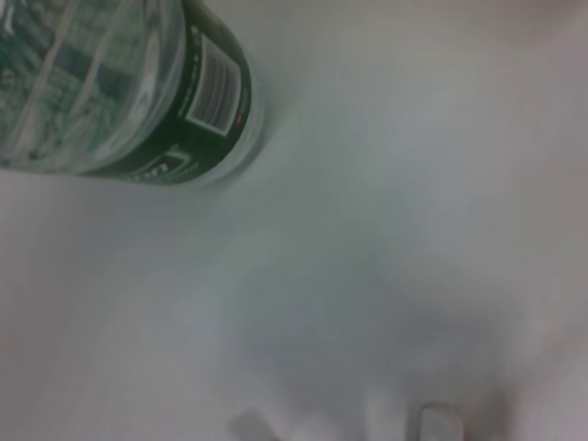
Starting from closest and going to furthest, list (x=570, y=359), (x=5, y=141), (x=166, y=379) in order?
(x=5, y=141) → (x=570, y=359) → (x=166, y=379)

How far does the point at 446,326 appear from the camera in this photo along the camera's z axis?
0.192 m

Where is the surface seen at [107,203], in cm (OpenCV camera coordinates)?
(-7.5, -0.7, 21.7)

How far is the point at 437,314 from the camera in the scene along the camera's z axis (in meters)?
0.193

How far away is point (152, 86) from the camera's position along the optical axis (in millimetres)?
121

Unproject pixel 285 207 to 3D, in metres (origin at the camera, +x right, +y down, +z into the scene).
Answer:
(-0.005, -0.005, 0.203)

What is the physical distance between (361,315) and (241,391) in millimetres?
53

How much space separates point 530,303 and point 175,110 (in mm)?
131

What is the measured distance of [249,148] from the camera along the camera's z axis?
0.639 feet

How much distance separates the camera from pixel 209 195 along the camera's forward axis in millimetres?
209

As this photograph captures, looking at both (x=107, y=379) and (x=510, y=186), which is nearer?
(x=510, y=186)

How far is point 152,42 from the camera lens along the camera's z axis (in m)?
0.116

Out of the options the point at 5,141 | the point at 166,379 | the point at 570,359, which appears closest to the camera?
the point at 5,141

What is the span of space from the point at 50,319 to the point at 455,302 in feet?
0.506

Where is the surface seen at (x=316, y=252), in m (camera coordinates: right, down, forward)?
(0.006, 0.011, 0.201)

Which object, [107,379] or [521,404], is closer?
[521,404]

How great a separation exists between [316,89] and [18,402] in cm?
16.9

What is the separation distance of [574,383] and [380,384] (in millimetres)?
63

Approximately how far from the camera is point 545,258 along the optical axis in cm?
18.7

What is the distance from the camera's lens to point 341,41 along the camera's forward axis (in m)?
0.200

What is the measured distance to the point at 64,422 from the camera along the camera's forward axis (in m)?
0.219

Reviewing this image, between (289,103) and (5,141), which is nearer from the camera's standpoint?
(5,141)

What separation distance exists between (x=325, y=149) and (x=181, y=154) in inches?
2.55
